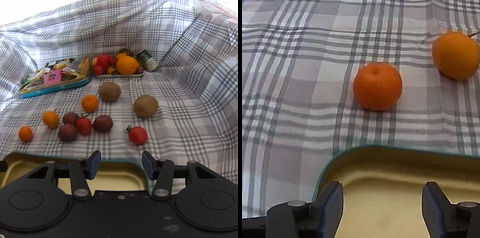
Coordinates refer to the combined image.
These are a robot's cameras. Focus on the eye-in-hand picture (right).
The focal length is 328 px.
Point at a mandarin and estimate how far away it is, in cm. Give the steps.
Location: (378, 86)
Edge pixels: (353, 84), (402, 89)
Apparent span = √((402 - 353)² + (89 - 84)²) = 49 px
Actual span ≈ 3.9 cm
Depth = focal length · actual span / apparent span = 328 · 3.9 / 49 = 26.1 cm
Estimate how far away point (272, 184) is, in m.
0.232
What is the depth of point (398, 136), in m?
0.254
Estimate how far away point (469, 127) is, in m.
0.264
